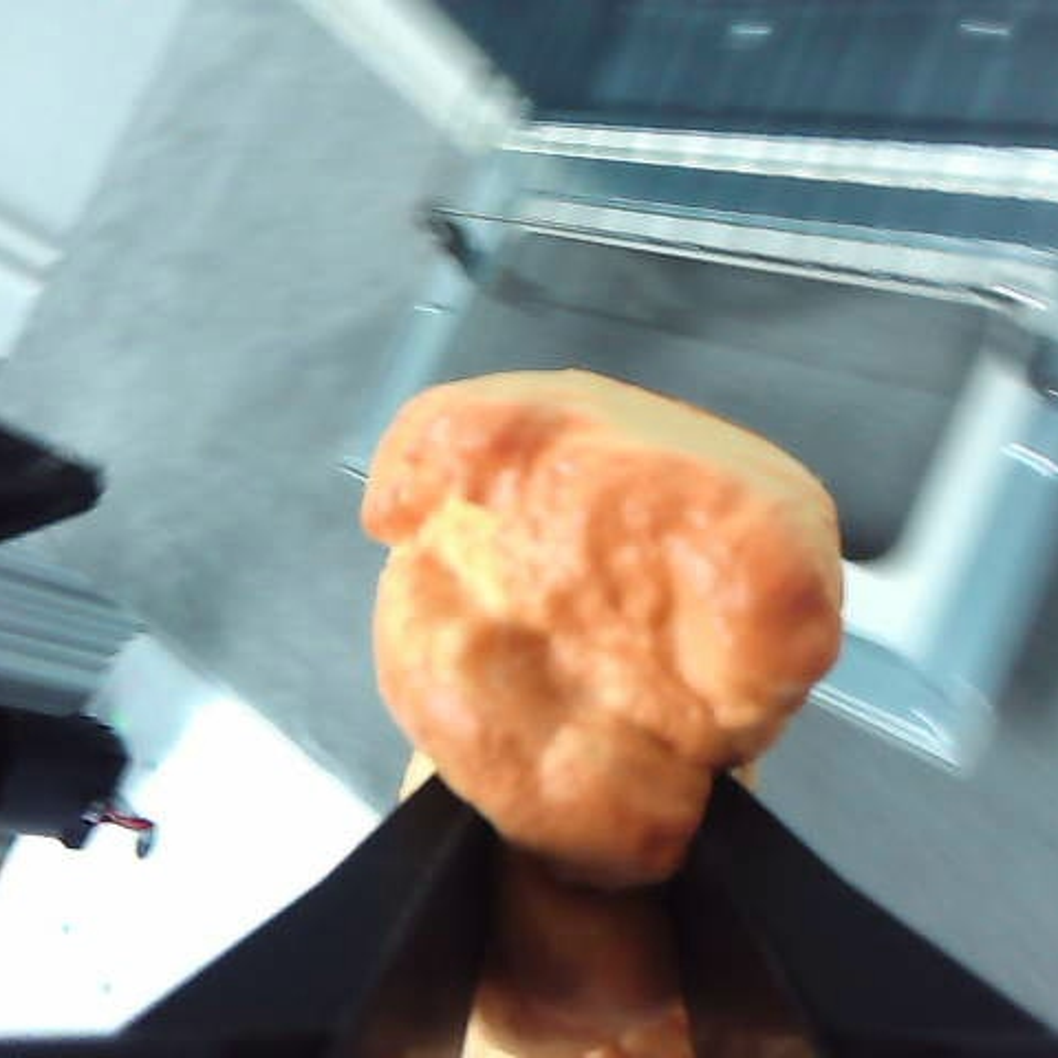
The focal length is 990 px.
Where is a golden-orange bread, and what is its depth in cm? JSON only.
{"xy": [607, 611], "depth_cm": 9.1}
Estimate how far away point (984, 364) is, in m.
0.337
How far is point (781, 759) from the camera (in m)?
0.334
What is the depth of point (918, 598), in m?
0.283
